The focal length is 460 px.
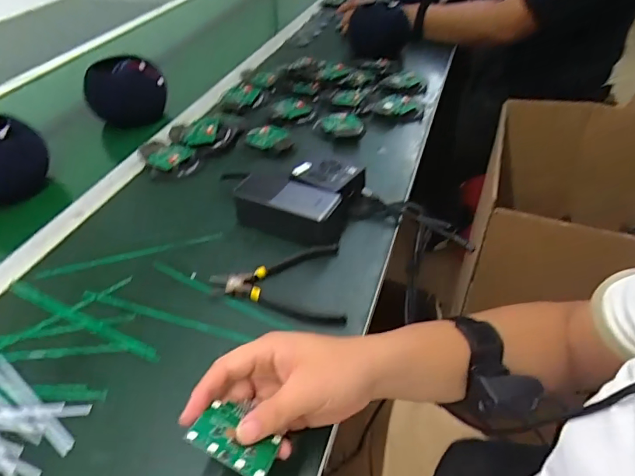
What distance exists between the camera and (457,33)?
104.4 centimetres

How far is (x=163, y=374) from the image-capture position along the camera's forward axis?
431mm

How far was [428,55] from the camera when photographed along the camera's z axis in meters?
0.990

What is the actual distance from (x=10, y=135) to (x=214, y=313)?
412 mm

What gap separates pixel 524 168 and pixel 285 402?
0.836 meters

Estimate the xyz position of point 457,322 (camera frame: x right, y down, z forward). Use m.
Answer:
(0.130, 0.078, 0.426)

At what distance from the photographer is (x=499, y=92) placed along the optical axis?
1.227 m

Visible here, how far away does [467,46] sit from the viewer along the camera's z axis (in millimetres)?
1050

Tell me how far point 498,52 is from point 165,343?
3.394 ft

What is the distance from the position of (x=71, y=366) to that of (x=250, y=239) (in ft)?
0.768

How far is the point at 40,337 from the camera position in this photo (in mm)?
463

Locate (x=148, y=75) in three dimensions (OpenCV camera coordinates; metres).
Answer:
(-0.287, -0.275, 0.779)

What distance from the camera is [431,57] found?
985 mm

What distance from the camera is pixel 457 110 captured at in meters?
1.225

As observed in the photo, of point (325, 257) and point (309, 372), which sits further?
point (325, 257)

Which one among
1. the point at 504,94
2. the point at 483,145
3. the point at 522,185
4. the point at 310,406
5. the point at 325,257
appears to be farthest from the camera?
the point at 483,145

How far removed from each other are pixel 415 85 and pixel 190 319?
63.4 cm

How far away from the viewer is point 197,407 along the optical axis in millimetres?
329

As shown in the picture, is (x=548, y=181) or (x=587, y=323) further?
(x=548, y=181)

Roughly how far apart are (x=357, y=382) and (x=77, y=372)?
267mm

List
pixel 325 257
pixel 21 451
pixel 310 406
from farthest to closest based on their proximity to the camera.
1. pixel 325 257
2. pixel 21 451
3. pixel 310 406

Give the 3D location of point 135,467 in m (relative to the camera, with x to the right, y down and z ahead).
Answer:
(-0.147, 0.185, 0.370)
